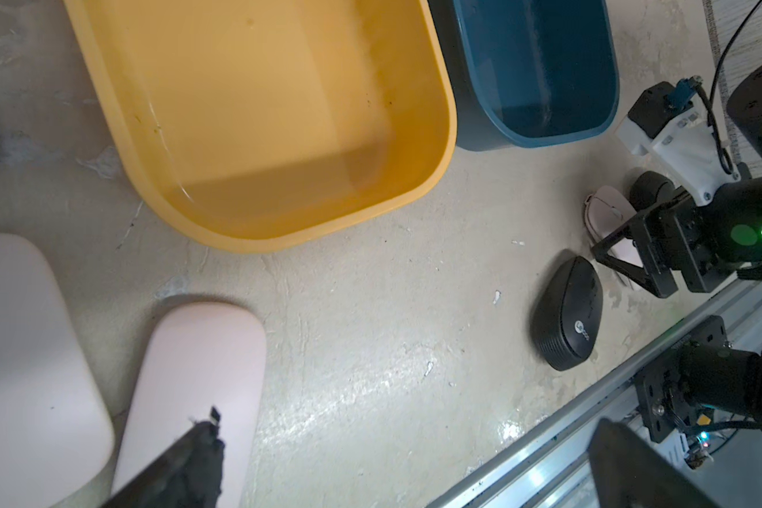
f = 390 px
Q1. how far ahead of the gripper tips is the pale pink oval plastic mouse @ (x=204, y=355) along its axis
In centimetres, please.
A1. about 8.5 centimetres

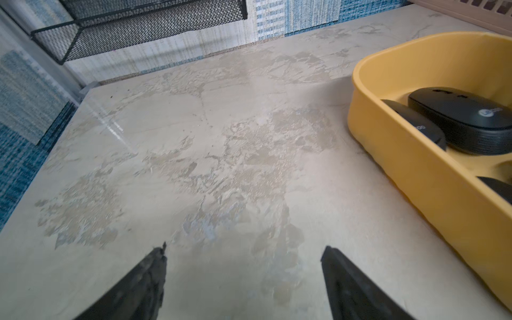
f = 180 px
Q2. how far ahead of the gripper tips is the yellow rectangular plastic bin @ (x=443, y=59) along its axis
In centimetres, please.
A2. about 17.1 centimetres

